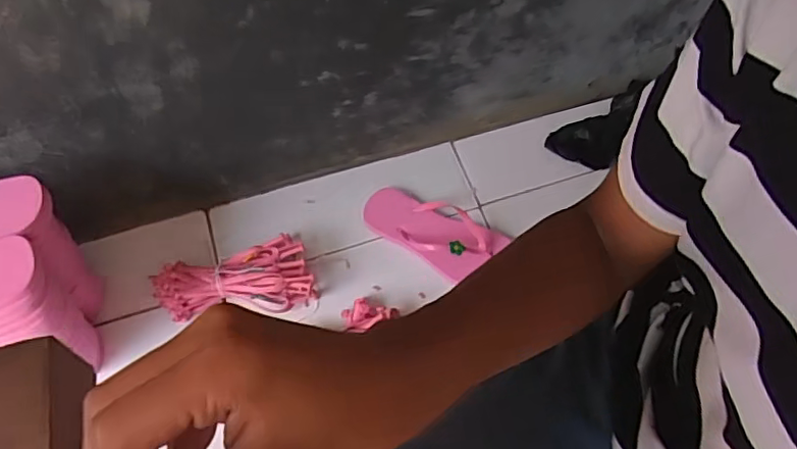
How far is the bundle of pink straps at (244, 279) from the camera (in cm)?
82.0
